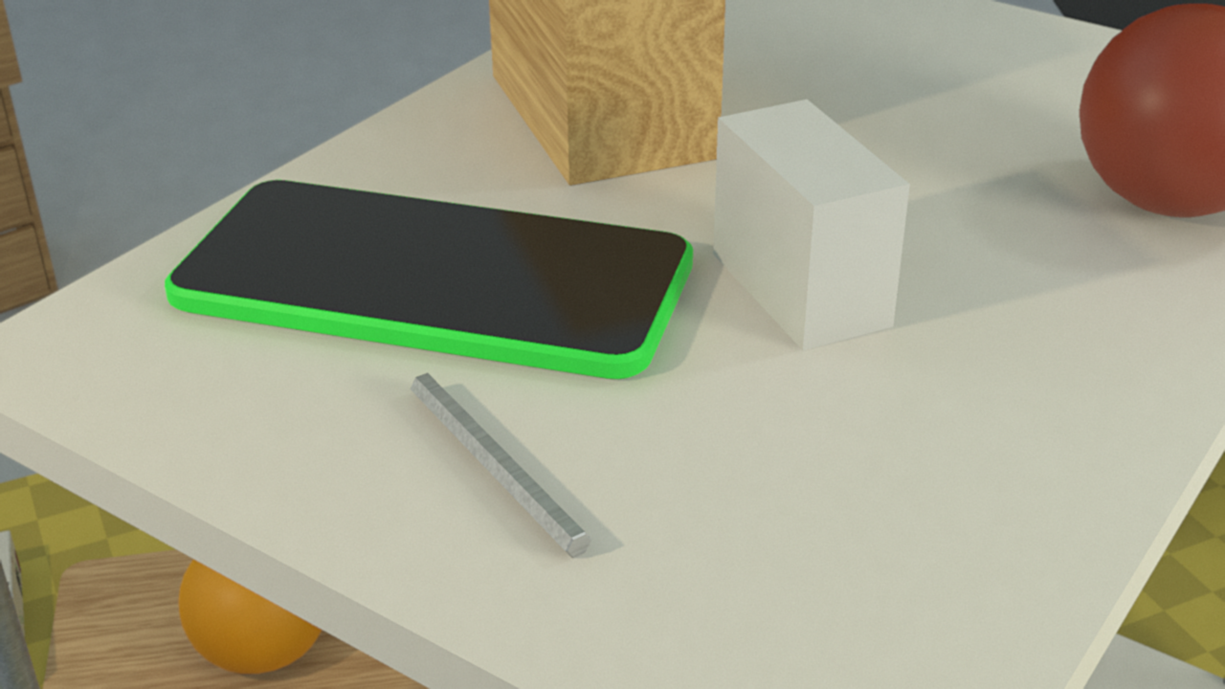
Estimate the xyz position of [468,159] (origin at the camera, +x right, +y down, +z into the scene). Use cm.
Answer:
(-5.0, -6.4, 54.2)

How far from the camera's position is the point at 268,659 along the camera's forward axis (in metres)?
0.75

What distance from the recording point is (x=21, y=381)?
43.7 centimetres

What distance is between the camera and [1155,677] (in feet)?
2.47

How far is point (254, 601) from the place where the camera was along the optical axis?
0.74m

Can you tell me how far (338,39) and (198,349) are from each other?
266.1 cm

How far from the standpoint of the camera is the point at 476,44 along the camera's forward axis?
2991 millimetres

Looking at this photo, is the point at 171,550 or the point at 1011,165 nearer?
the point at 1011,165

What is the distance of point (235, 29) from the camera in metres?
3.06

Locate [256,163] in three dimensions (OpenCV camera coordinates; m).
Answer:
(-0.588, -0.300, 2.606)

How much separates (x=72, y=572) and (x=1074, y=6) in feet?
1.92

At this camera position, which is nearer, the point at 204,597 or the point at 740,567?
the point at 740,567

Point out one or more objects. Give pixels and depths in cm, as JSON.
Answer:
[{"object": "block", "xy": [809, 222], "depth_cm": 42.5}]

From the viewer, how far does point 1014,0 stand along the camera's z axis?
10.344ft

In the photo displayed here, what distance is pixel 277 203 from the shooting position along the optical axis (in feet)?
1.64

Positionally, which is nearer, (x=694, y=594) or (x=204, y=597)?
(x=694, y=594)

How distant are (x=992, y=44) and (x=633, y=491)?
1.003 feet

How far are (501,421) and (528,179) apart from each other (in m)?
0.13
